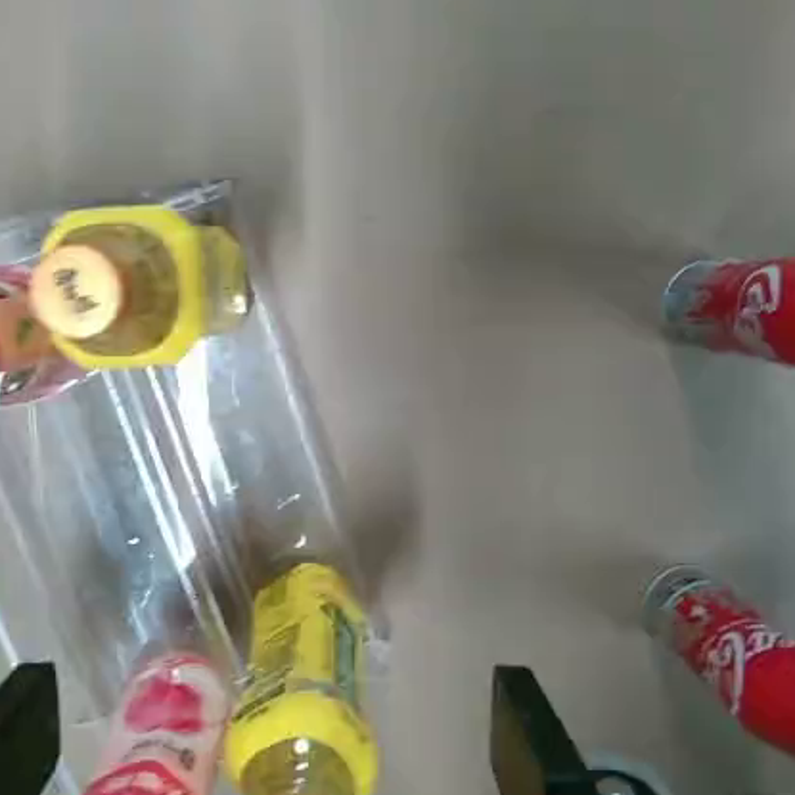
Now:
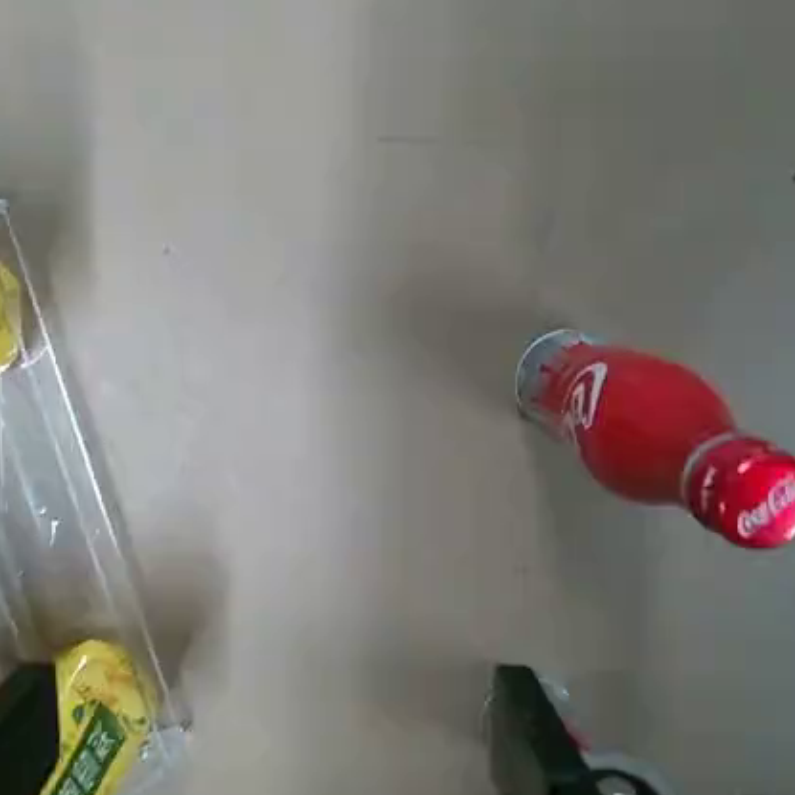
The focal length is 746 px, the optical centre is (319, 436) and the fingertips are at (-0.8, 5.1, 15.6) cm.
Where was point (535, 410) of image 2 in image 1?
[691, 323]
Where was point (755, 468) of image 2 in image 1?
out of view
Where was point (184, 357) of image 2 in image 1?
[382, 309]
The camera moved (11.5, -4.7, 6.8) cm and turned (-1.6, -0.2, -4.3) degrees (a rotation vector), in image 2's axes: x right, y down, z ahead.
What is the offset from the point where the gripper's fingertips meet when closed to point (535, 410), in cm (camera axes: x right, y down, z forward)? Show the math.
Same point in image 1: (691, 323)
Lens distortion: small
With the camera's turn undone = (691, 323) rotated by (1.6, 0.2, 4.3) degrees = (704, 330)
Shift in x = 704 - 535 = 169 px
Pixels from centre = 704 - 319 = 385 px
Depth = (focal length × move right - pixels from centre × move ahead) / shift = (746 × 11.5 - 385 × 6.8) / 169 = (8579 - 2618) / 169 = 5961 / 169 = 35.3 cm
Right of the camera = (x - centre x) × depth / focal length = (535 - 319) × 35.3 / 746 = 10.2 cm
Down from the camera = (y - centre y) × depth / focal length = (410 - 436) × 35.3 / 746 = -1.2 cm
Offset = (right, down, depth) - fingertips = (10.2, -1.2, 35.3) - (-0.8, 5.1, 15.6) = (11.0, -6.3, 19.7) cm
Is that point where the fingertips would close? no
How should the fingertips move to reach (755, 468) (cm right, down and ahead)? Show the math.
Same point in image 1: out of view, so can't triangulate
Depth ≈ 19.5 cm
Right of the camera = (x - centre x) × depth / focal length = (755 - 319) × 19.5 / 746 = 11.4 cm
Down from the camera = (y - centre y) × depth / focal length = (468 - 436) × 19.5 / 746 = 0.8 cm
Offset = (right, down, depth) - fingertips = (11.4, 0.8, 19.5) - (-0.8, 5.1, 15.6) = (12.2, -4.3, 3.9) cm
Is that point where the fingertips would close? no
